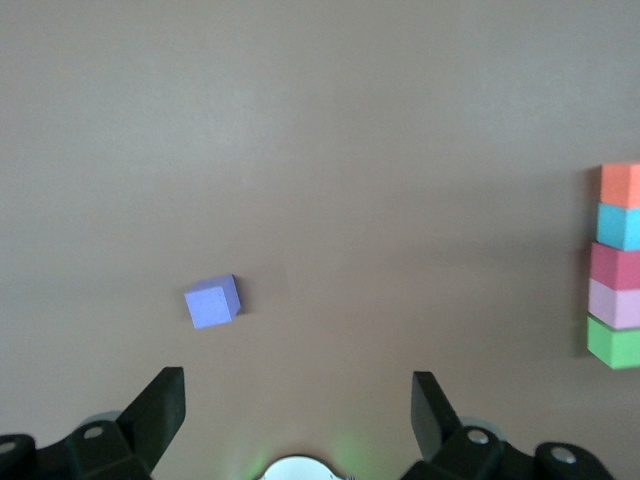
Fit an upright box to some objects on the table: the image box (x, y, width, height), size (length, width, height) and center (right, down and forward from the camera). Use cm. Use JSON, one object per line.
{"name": "cyan cube", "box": [185, 274, 56, 55], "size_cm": [7.1, 6.5, 5.9], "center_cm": [-16.6, 9.3, 62.0]}

